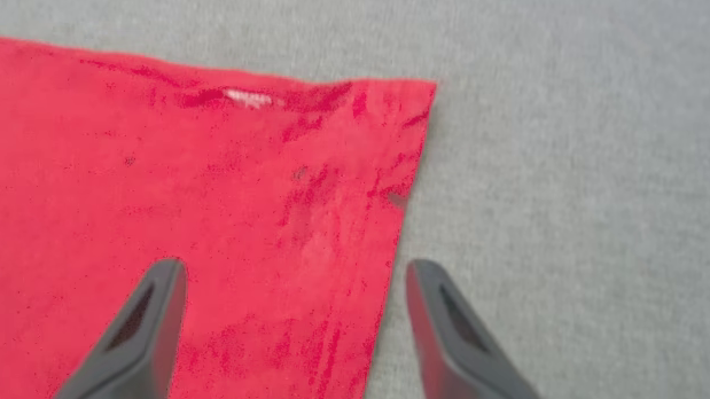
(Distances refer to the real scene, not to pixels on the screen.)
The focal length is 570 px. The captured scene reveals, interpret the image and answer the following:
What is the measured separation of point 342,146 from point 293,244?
48 mm

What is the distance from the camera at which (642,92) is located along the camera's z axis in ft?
0.850

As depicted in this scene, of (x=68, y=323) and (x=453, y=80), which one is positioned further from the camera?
(x=453, y=80)

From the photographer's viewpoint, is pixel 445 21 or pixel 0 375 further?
pixel 445 21

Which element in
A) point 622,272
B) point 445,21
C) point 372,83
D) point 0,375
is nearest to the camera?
point 0,375

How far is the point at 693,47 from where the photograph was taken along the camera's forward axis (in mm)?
278

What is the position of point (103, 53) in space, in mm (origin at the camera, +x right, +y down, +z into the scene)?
(-119, -70, 258)

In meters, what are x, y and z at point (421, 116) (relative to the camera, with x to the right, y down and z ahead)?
(0.026, -0.033, 0.233)

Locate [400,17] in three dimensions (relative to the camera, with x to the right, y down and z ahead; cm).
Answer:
(2.1, -8.8, 28.4)

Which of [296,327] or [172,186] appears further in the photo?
[172,186]

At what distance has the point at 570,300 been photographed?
0.201m

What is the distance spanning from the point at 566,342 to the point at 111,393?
159 millimetres

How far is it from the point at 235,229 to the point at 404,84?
0.094 m

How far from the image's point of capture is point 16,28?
0.280 metres

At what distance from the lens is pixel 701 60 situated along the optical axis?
0.273 meters

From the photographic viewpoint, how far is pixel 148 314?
0.088 meters

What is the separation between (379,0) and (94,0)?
15.1cm

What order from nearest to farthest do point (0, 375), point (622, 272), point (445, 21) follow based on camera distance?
point (0, 375) → point (622, 272) → point (445, 21)

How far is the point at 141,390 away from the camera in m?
0.079

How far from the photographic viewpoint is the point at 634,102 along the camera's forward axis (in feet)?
0.836

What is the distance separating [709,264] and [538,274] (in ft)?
0.201

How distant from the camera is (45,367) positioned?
180 mm

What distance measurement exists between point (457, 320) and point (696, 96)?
22.0 centimetres
